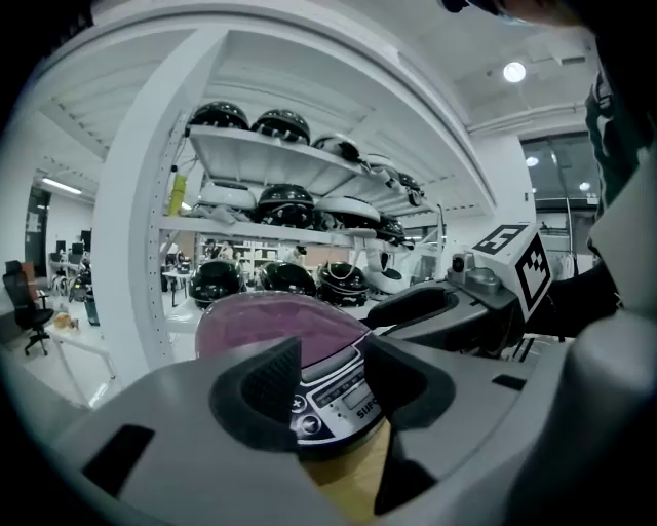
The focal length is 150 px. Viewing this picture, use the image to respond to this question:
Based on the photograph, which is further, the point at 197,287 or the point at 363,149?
the point at 363,149

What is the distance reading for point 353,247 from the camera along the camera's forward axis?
0.805m

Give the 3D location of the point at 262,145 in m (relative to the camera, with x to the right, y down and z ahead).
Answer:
(-0.313, -0.529, 0.583)

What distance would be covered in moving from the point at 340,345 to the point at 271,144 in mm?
794

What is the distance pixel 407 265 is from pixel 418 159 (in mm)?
3805

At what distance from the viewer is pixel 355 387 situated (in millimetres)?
126

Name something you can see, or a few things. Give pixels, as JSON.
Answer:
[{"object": "cooker", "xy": [272, 324]}]

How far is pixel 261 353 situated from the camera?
0.063 meters

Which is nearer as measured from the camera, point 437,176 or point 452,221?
point 437,176

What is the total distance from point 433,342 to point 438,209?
1589 mm

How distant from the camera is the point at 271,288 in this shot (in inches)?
30.67

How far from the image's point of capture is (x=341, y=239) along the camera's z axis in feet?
2.549

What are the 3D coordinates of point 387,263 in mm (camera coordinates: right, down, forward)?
(347, 18, 912)

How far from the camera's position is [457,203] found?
10.558ft

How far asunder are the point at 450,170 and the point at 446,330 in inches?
117.16

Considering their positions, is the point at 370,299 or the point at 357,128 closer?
the point at 370,299

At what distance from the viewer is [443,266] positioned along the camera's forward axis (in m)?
3.611

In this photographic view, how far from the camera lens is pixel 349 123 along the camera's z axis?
1446 millimetres
